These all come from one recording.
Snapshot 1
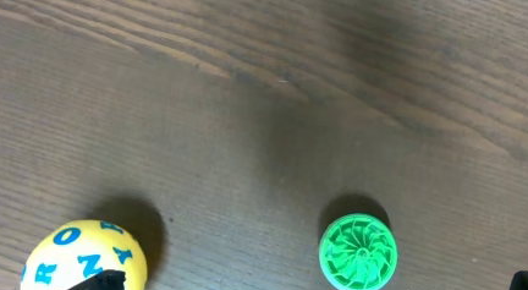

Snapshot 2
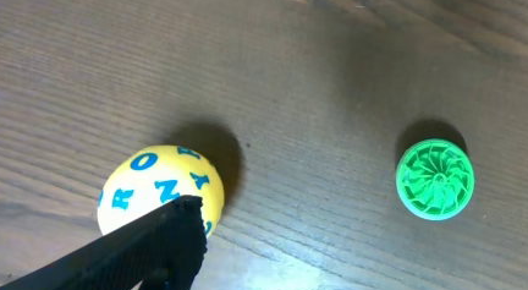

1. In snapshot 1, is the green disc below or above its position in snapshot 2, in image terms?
below
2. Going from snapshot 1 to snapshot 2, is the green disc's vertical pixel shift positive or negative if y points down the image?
negative
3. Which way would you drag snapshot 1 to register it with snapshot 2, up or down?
up
